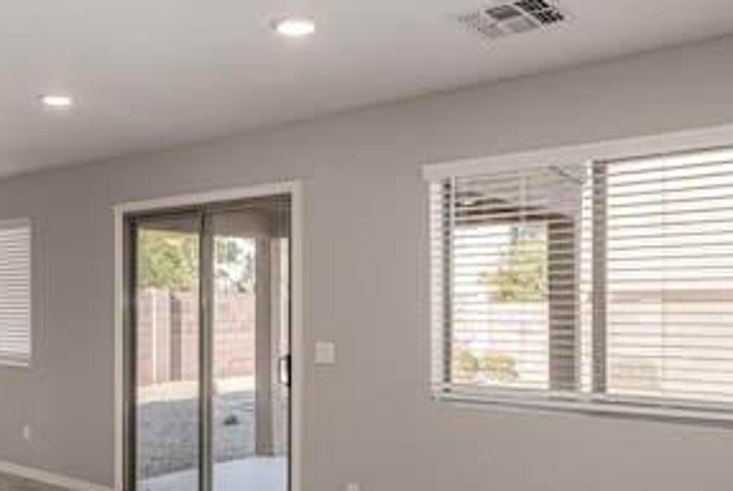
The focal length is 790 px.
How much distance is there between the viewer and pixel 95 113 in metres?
4.31

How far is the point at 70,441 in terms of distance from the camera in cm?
570

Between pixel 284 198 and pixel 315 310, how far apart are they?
716 mm

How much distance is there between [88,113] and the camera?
4306 mm

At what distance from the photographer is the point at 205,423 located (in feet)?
16.7

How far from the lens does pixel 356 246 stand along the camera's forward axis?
442cm

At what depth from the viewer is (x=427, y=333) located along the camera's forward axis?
13.6ft

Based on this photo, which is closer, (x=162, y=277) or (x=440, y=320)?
(x=440, y=320)

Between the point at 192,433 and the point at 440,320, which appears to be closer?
the point at 440,320

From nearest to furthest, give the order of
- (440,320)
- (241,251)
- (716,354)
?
(716,354)
(440,320)
(241,251)

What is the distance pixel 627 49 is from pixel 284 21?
4.96ft

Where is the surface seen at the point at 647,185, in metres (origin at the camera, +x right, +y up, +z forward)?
(1.18, 0.25, 3.69)

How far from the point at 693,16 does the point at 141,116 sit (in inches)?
107

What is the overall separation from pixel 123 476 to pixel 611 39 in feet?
13.5

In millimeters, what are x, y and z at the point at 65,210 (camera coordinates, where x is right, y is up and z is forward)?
(-2336, 271, 5828)

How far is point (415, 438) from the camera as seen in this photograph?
4159mm

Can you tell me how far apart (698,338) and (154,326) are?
3377 mm

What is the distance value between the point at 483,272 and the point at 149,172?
2.53 meters

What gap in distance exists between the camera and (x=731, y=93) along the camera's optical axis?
11.5ft

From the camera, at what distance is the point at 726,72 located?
139 inches

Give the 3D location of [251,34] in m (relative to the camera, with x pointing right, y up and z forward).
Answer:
(-0.47, 0.84, 3.18)

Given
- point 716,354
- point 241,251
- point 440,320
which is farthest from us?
point 241,251

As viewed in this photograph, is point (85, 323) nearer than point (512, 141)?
No
